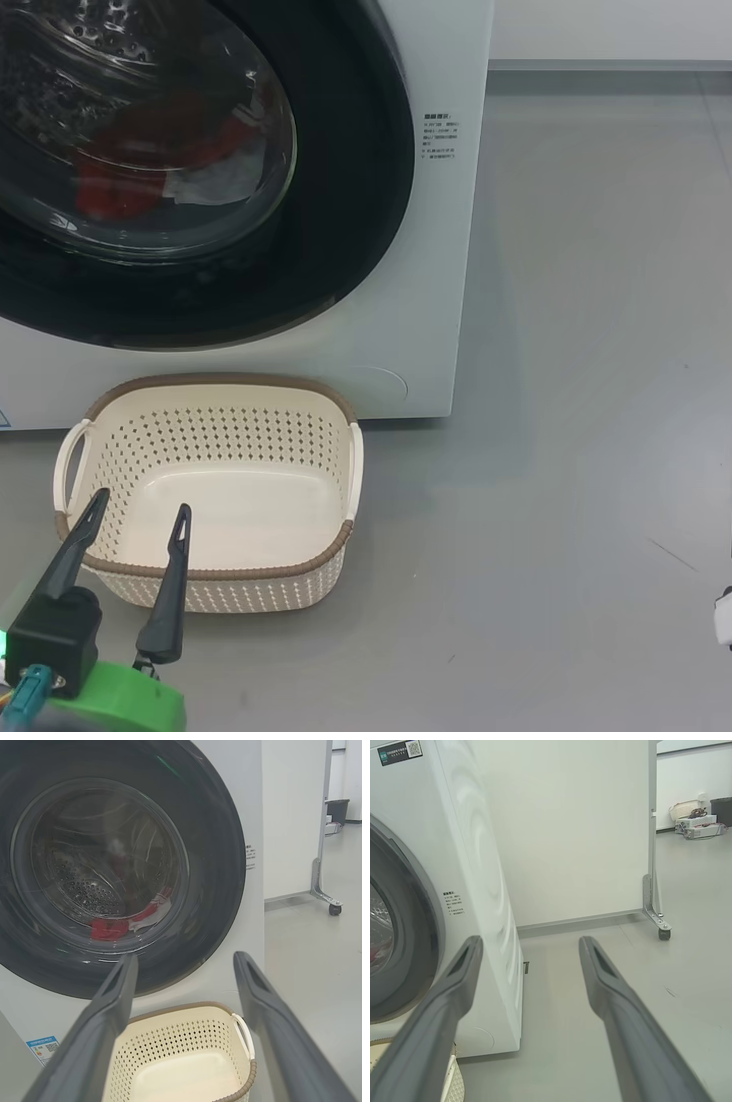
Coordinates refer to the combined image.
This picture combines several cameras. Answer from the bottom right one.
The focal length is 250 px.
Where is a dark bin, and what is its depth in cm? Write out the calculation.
Position in the image: (724, 810)
Edge pixels: (724, 797), (727, 827)
Size in the image = √((727 − 724)² + (827 − 797)²) = 30 px
Actual size ≈ 28.3 cm
Depth = focal length × actual size ÷ size in the image = 250 × 28.3 ÷ 30 = 235.8 cm
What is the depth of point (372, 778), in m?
0.353
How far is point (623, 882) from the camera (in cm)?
103.9
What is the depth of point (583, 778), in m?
0.842
